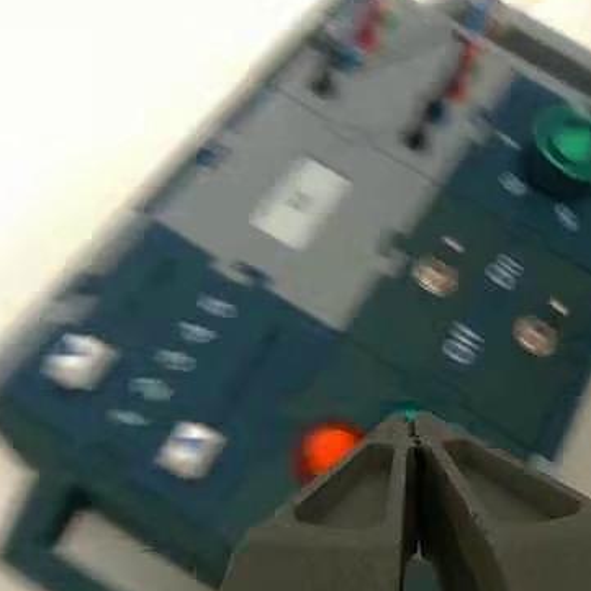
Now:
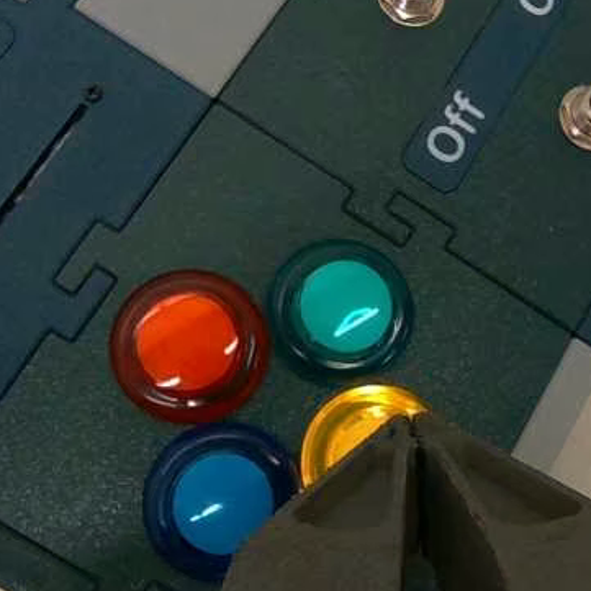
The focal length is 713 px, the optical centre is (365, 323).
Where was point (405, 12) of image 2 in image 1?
[436, 287]
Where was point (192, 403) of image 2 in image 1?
hidden
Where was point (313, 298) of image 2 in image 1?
hidden
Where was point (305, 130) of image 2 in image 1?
[385, 346]
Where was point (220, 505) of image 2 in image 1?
hidden
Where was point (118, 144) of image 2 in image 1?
[292, 354]
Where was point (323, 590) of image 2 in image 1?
on the gripper
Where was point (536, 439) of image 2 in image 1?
hidden
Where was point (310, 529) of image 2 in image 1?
on the gripper
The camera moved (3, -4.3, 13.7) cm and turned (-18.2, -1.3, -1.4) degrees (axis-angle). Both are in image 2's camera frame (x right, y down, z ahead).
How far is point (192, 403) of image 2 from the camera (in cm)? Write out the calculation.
Same point in image 1: hidden, so can't triangulate
Depth by eye: about 14.5 cm
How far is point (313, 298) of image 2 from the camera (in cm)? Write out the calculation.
Same point in image 1: hidden, so can't triangulate
Depth by eye: about 14.9 cm
